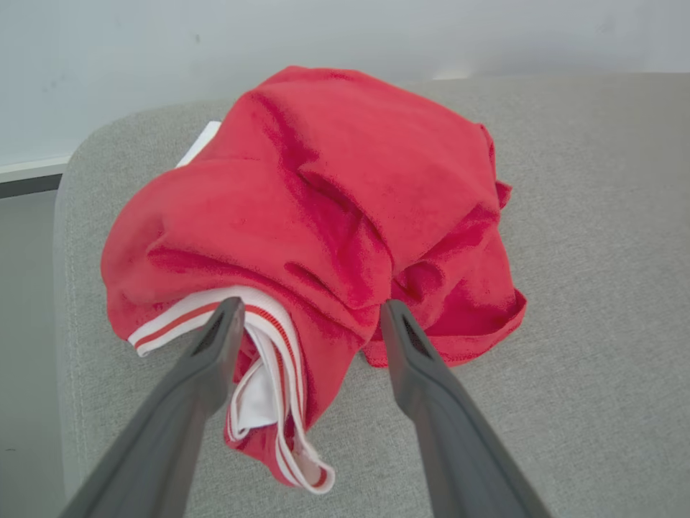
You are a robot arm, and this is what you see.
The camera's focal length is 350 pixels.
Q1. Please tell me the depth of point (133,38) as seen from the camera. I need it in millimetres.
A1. Point (133,38) sits about 410 millimeters away.

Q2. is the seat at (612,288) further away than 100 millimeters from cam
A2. yes

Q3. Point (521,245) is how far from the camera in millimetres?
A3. About 255 millimeters.

